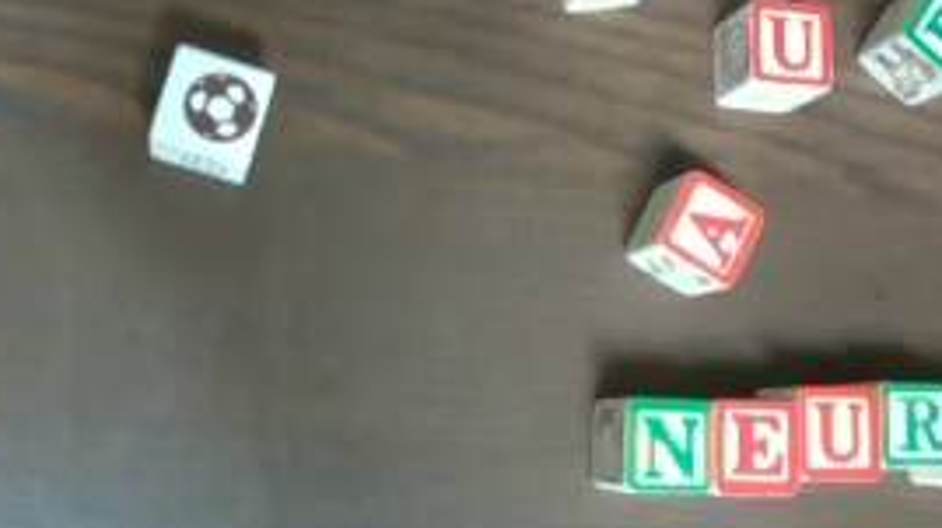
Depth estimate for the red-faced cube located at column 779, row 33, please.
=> 38.9cm or so.
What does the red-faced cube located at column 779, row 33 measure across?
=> Something like 3.9cm.
